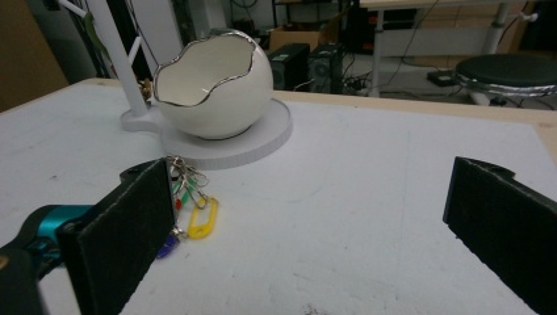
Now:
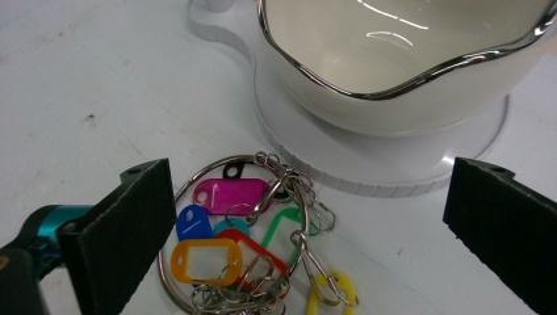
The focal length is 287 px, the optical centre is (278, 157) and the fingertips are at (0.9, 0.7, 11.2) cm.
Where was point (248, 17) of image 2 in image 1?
[157, 113]
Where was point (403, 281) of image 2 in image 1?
[245, 193]
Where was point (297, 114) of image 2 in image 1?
[187, 143]
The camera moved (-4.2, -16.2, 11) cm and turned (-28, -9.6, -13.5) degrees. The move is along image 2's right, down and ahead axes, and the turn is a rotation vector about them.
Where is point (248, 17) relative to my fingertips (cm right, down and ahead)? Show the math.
In image 1: (157, 113)
Lens distortion: small
Corrected for the turn = (157, 113) rotated by (28, 9.6, 13.5) degrees = (223, -77)
Disparity in y = -77 - 17 = -94 px
Pixels from centre = -77 - 157 = -234 px
Depth = (focal length * move down - pixels from centre * move ahead) / disparity = (287 * (-16.2) - (-234) * 11) / (-94) = (-4649.4 - (-2574)) / (-94) = -2075.4 / (-94) = 22.1 cm
Right of the camera = (x - centre x) * depth / focal length = (248 - 278) * 22.1 / 287 = -2.3 cm
Down from the camera = (y - centre y) * depth / focal length = (17 - 157) * 22.1 / 287 = -10.8 cm
Offset = (right, down, depth) - fingertips = (-2.3, -10.8, 22.1) - (0.9, 0.7, 11.2) = (-3.2, -11.5, 10.9) cm
Between the fingers? no
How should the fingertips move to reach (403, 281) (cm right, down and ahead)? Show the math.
In image 1: (245, 193)
Lens distortion: small
Corrected for the turn = (245, 193) rotated by (28, 9.6, 13.5) degrees = (303, 45)
Disparity in y = 45 - 281 = -236 px
Pixels from centre = 45 - 157 = -112 px
Depth = (focal length * move down - pixels from centre * move ahead) / disparity = (287 * (-16.2) - (-112) * 11) / (-236) = (-4649.4 - (-1232)) / (-236) = -3417.4 / (-236) = 14.5 cm
Right of the camera ~ 6.4 cm
Down from the camera ~ 6.4 cm
Offset = (right, down, depth) - fingertips = (6.4, 6.4, 14.5) - (0.9, 0.7, 11.2) = (5.5, 5.7, 3.3) cm
Between the fingers? no
